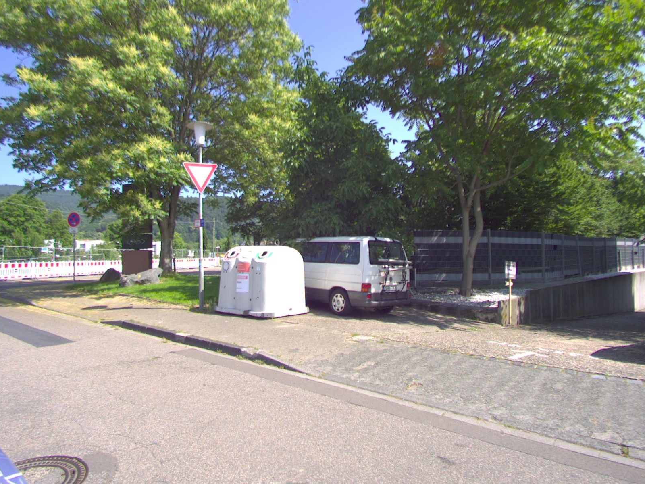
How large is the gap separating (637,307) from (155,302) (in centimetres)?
2585

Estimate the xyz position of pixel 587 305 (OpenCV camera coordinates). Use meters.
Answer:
(10.40, 2.40, 16.46)

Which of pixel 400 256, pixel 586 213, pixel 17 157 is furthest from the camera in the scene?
pixel 586 213

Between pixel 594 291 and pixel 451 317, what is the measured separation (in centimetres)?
956

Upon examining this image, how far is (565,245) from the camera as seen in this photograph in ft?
55.0

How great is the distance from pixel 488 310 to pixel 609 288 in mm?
11914

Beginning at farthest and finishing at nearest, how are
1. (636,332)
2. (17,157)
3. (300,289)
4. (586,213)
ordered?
1. (586,213)
2. (17,157)
3. (636,332)
4. (300,289)

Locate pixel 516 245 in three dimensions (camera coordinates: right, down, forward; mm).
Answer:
(6587, 112, 14097)

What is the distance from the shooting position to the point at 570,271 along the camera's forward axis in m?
17.3

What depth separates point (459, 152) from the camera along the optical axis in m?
10.3

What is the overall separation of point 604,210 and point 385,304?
94.4ft

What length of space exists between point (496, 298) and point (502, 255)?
8.44ft

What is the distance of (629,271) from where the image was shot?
25.5 m

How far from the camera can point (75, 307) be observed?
1142 cm

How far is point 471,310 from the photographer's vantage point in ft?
36.6

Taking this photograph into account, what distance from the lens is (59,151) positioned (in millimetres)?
12806

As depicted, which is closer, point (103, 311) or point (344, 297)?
point (344, 297)

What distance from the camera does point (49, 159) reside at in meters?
12.9

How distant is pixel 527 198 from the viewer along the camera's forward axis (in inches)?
754

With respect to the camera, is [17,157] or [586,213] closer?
[17,157]

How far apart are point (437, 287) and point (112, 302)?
10270 millimetres

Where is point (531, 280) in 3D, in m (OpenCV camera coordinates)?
(7.24, 1.30, 14.42)

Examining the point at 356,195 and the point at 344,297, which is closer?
the point at 344,297
